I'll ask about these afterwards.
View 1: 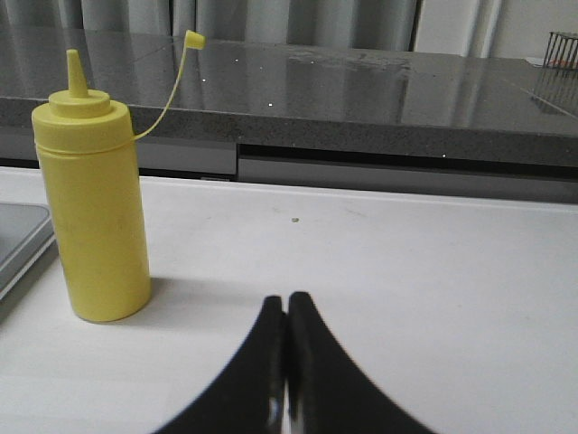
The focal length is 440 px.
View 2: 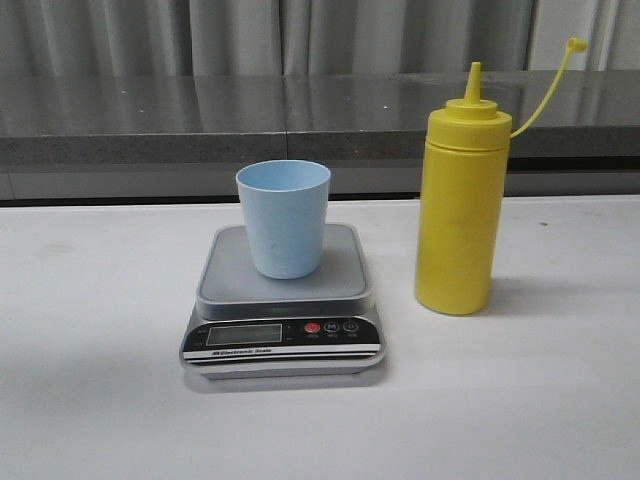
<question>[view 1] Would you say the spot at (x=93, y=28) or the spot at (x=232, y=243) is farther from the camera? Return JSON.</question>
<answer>{"answer": "spot at (x=93, y=28)"}</answer>
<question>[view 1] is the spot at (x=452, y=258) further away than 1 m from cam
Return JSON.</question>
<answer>{"answer": false}</answer>
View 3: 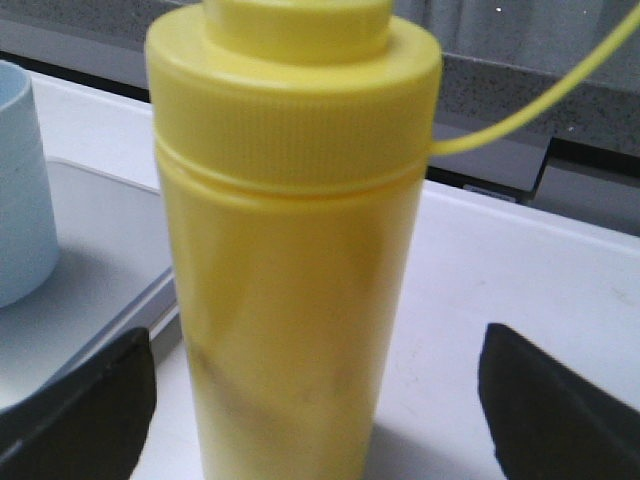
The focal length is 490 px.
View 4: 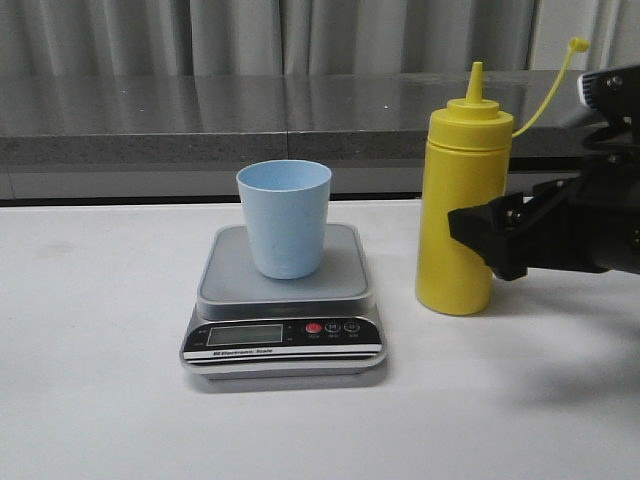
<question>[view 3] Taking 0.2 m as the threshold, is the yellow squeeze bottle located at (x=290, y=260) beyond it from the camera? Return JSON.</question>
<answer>{"answer": false}</answer>
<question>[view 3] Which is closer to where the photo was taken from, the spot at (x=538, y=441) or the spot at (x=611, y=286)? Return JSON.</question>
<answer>{"answer": "spot at (x=538, y=441)"}</answer>
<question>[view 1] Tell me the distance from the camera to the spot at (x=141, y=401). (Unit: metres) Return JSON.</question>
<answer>{"answer_m": 0.290}</answer>
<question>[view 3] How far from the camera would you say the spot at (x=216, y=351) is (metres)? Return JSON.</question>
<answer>{"answer_m": 0.122}</answer>
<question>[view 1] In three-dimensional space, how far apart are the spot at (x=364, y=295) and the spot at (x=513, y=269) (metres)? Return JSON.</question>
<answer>{"answer_m": 0.165}</answer>
